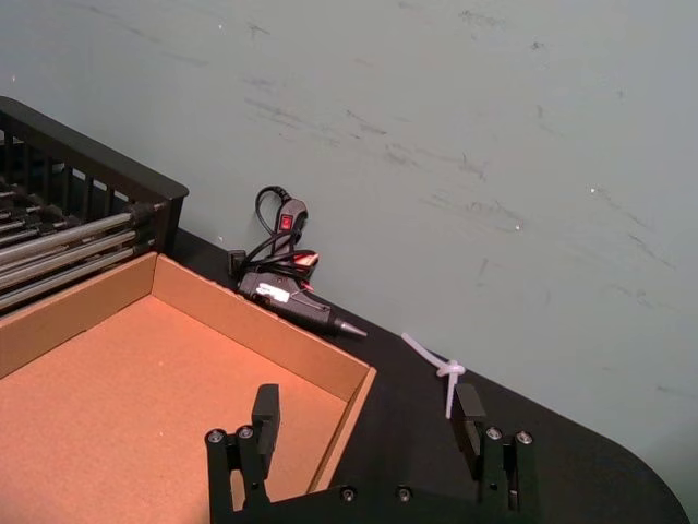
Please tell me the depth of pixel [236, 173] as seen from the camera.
Roughly 430 millimeters from the viewpoint.

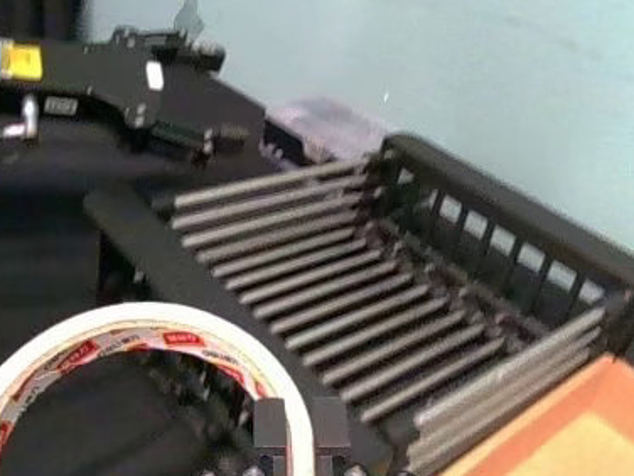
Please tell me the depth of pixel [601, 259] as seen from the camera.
Roughly 409 millimeters from the viewpoint.

